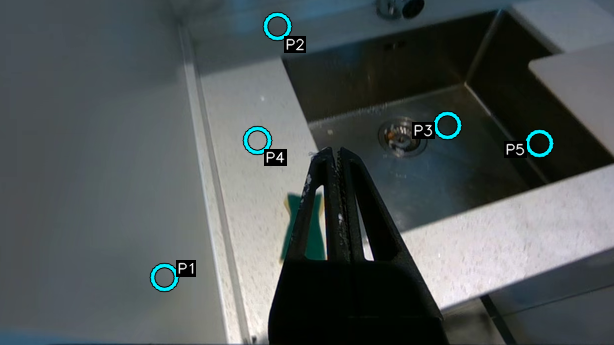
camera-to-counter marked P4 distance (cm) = 51.3
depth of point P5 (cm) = 65.2
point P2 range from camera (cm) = 66.2
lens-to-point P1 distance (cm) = 22.6
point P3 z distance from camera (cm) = 78.8
